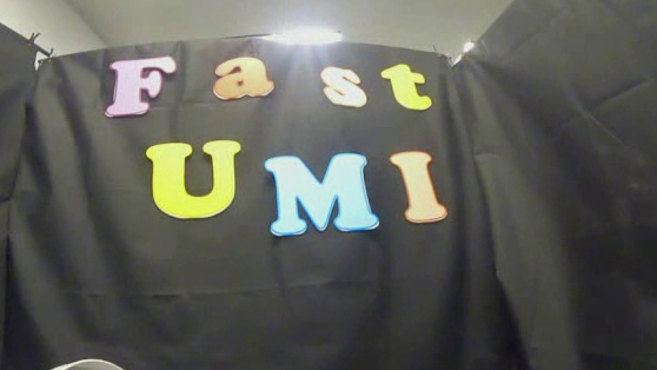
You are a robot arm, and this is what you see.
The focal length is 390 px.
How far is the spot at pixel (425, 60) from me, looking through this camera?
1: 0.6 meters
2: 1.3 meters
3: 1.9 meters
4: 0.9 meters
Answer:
3
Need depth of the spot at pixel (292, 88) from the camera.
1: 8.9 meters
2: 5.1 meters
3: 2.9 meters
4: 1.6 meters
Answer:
4
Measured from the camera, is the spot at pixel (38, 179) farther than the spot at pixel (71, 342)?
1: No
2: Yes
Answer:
2
